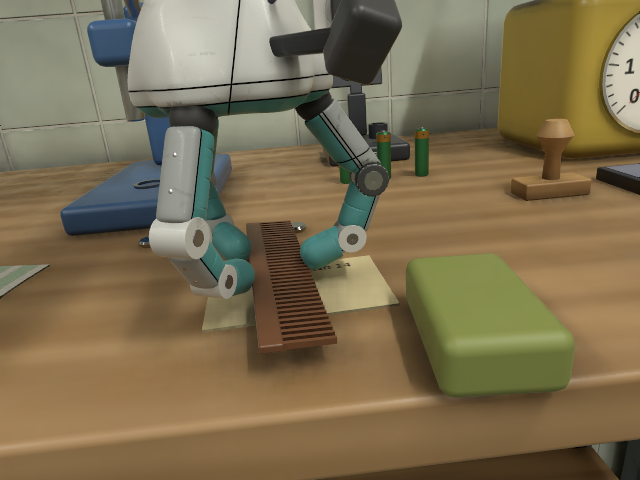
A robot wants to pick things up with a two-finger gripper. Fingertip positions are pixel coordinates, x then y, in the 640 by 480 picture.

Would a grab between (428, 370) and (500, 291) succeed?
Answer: No

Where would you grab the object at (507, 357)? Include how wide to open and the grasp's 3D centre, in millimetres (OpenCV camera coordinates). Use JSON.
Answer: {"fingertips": [[389, 349], [578, 347]], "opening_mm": 74, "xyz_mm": [65, 44, 189]}

